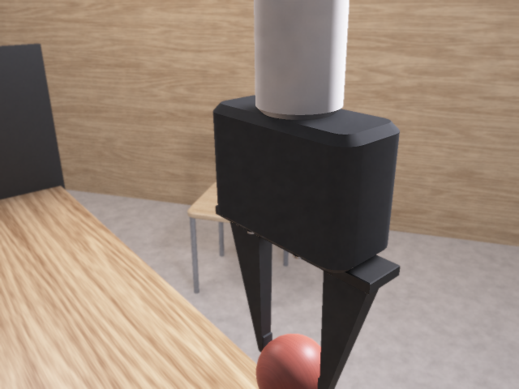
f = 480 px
Let me know the depth of the spot at pixel 142,307. (Unit: millimeters)

908 mm

Quick one: depth of the spot at pixel 250,196? (Unit: millimeters)

237 mm

How far off is the spot at pixel 447,217 from whoever took this picture? (Unit: millimeters)

2956 mm

Tell me the distance from the viewpoint to the spot at pixel 284,77. (Unit: millimeters)

201 mm

which one closer to camera, the spot at pixel 401,160 or the spot at pixel 265,2?

the spot at pixel 265,2

